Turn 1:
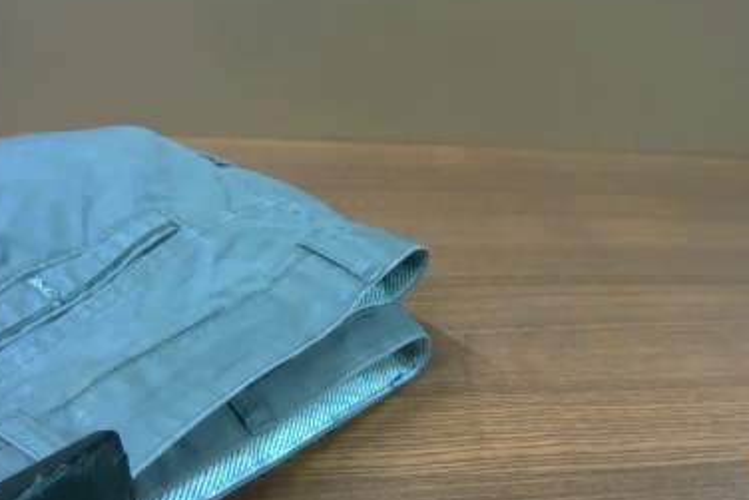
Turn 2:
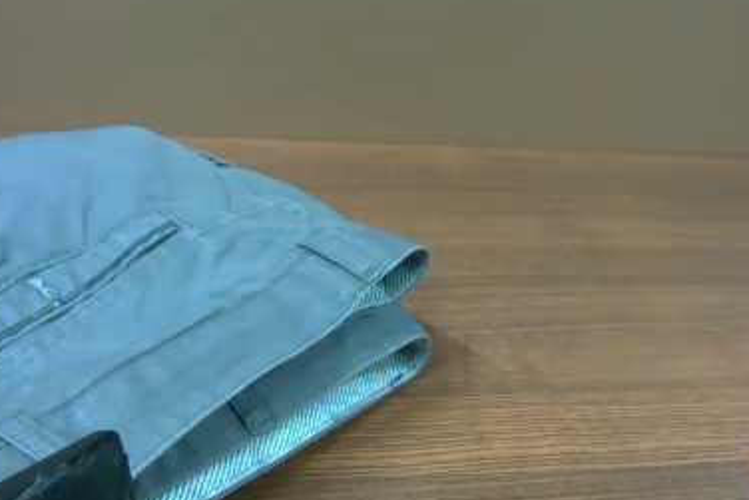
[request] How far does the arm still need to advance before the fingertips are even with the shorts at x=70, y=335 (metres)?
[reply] I'd say 0.153 m.
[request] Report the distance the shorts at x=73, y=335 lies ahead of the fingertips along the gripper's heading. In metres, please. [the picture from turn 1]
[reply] 0.153 m along the approach axis.
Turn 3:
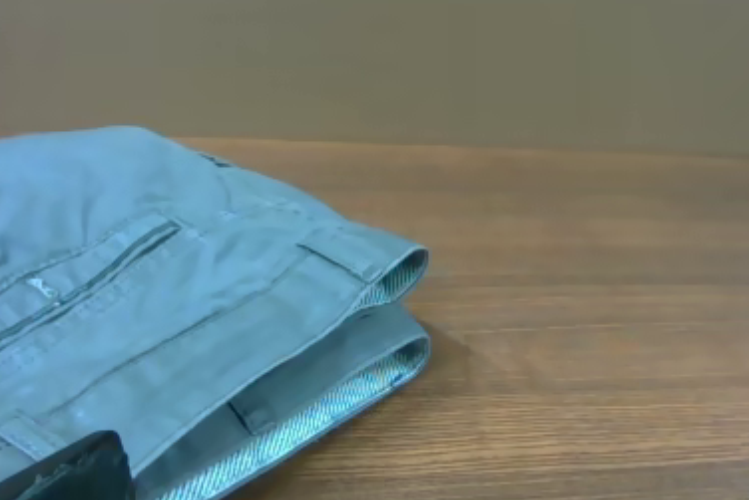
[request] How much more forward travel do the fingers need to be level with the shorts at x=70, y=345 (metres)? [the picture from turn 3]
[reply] 0.148 m or so.
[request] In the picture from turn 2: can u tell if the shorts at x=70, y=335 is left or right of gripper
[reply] Going by the photo, left.
